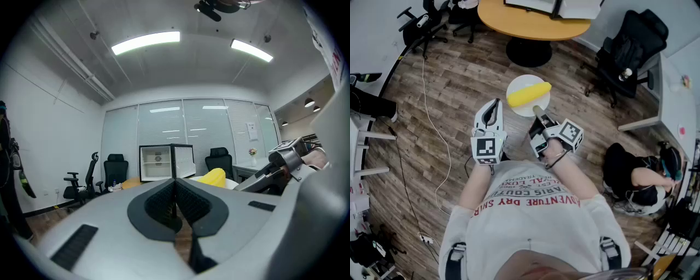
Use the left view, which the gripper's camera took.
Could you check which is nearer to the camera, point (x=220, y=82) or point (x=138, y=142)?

Point (x=138, y=142)

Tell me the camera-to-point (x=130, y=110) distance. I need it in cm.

186cm

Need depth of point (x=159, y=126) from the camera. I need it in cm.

174cm

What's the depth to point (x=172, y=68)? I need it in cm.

199cm

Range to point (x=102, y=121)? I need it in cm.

182cm

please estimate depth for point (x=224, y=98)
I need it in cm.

183cm

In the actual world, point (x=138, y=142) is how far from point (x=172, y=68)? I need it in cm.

231cm

